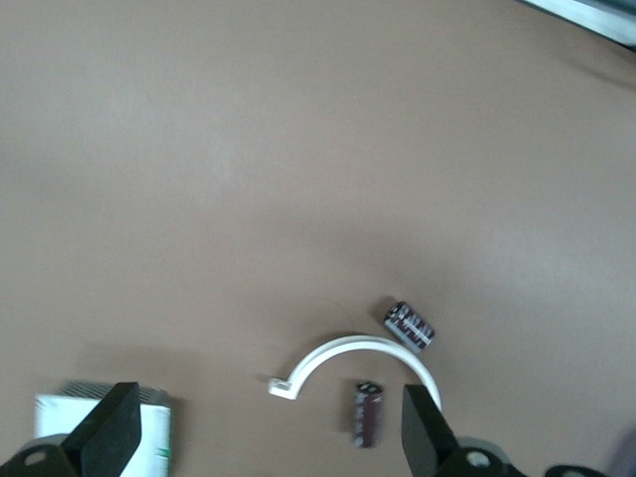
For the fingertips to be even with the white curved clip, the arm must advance 0.298 m.
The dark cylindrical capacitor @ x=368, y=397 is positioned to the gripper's right.
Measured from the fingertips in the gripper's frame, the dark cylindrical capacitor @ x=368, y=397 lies 0.082 m to the right, 0.126 m down and 0.287 m forward.
